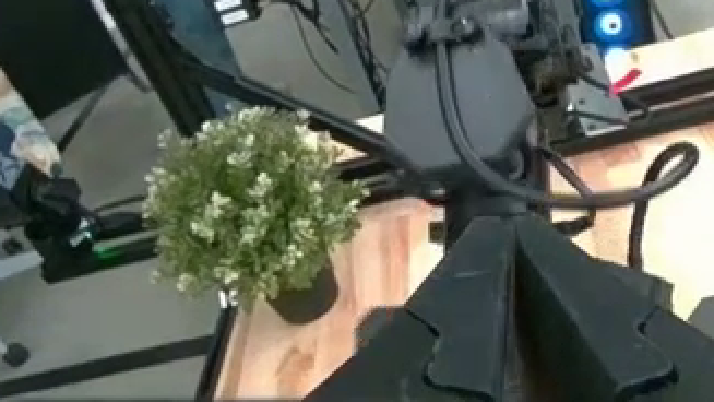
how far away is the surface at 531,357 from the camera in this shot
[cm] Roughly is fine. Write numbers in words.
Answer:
Nine centimetres.
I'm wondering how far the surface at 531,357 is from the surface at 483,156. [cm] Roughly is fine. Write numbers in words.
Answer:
Twenty-one centimetres.
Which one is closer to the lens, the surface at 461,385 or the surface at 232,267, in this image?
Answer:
The surface at 461,385.
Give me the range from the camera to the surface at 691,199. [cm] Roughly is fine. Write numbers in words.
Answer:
Sixty-five centimetres.
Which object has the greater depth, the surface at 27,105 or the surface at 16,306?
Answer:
The surface at 27,105.
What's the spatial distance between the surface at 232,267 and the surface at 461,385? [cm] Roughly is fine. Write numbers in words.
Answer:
Fifty-five centimetres.
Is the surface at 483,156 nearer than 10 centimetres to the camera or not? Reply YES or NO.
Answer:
NO.
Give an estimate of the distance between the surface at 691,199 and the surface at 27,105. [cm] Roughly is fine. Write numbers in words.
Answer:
Three hundred twenty-five centimetres.
